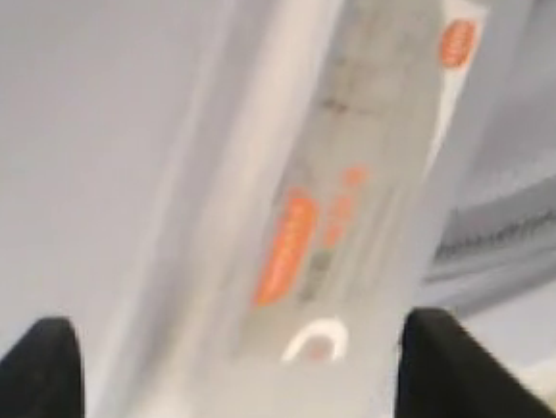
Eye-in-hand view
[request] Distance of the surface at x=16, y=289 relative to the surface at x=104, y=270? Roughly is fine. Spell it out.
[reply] twenty-nine millimetres
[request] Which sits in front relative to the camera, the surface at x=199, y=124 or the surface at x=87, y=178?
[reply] the surface at x=199, y=124
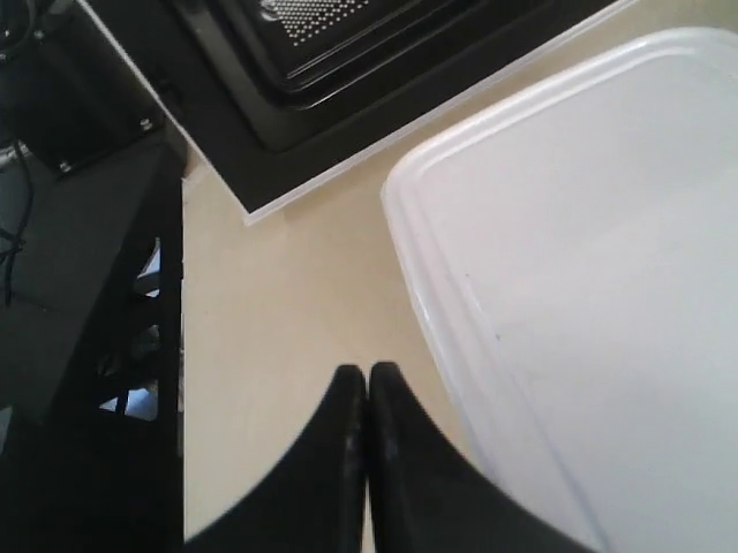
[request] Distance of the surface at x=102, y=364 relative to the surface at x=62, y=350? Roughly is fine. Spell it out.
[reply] thirty millimetres
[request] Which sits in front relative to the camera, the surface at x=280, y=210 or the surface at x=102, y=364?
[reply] the surface at x=280, y=210
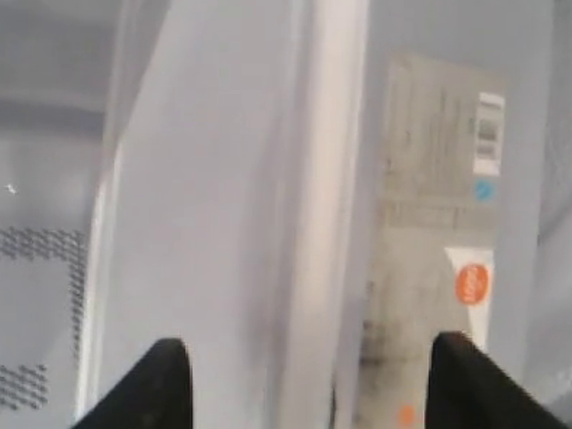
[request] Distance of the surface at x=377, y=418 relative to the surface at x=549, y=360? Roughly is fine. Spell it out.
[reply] forty-five millimetres
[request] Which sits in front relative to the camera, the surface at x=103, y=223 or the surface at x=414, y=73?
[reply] the surface at x=414, y=73
